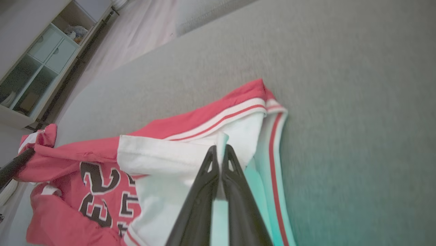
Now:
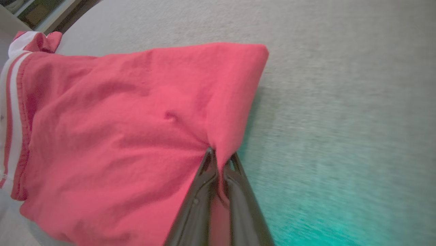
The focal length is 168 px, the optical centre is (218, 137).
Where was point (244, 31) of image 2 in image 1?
[180, 111]
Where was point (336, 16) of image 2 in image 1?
[231, 90]
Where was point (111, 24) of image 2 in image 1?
[95, 114]
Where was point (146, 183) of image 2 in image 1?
[133, 237]
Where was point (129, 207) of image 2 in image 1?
out of view
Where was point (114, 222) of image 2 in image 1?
out of view
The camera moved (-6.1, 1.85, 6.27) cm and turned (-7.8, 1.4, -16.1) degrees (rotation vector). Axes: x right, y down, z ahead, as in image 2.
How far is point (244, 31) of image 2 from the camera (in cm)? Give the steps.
In image 1: (180, 111)
Lens distortion: small
Without the rotation = (180, 111) rotated by (7.8, -1.4, 16.1) degrees = (187, 76)
Parallax in x = 187 - 244 = -57 px
Pixels from centre = 187 - 218 = -31 px
Depth = (focal length * move right - pixels from centre * move ahead) / parallax = (168 * (-6.1) - (-31) * 6.27) / (-57) = (-1024.8 - (-194.37)) / (-57) = -830.43 / (-57) = 14.6 cm
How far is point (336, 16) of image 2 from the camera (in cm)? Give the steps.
In image 1: (231, 90)
Lens distortion: too large to triangulate
Depth by eye ~ 12.3 cm
